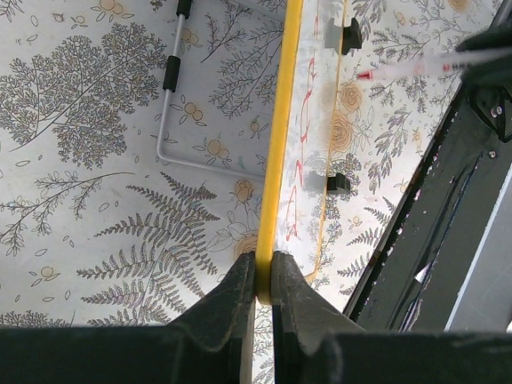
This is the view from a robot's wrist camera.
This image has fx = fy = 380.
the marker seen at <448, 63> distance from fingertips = 147 millimeters
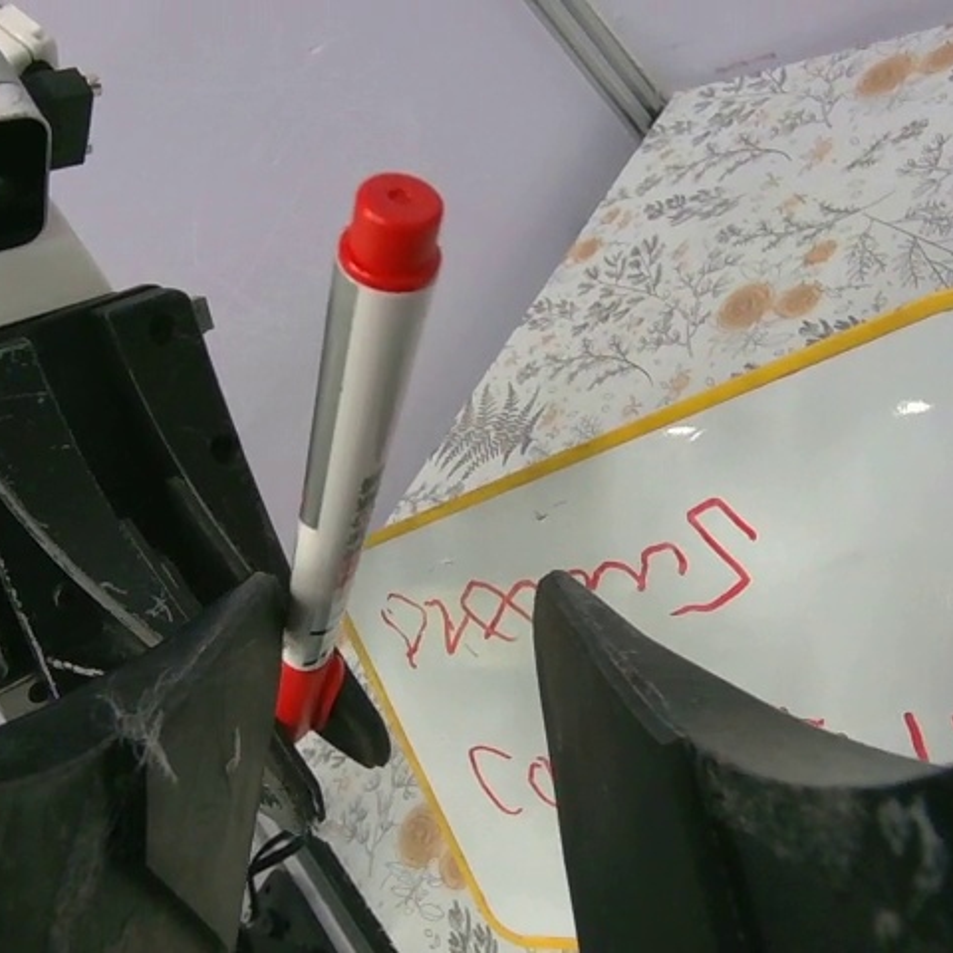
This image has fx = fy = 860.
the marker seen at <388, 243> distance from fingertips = 79 millimeters
